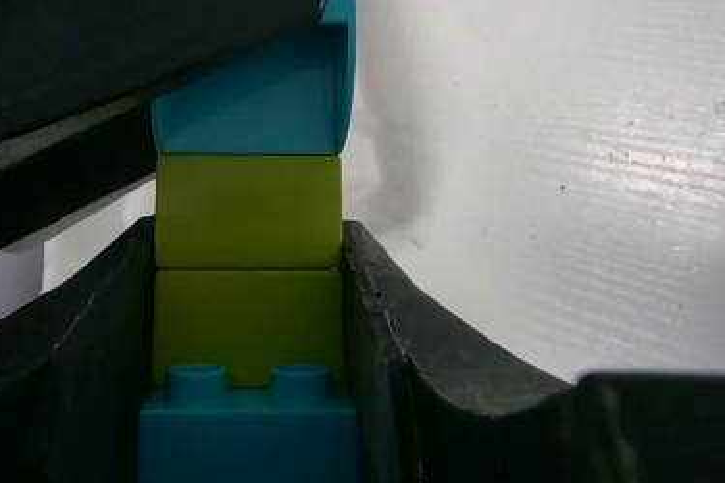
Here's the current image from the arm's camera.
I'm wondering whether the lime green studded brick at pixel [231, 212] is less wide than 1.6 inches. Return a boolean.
True
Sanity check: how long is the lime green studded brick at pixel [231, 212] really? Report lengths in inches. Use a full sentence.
Based on the photo, the length of the lime green studded brick at pixel [231, 212] is estimated at 1.2 inches.
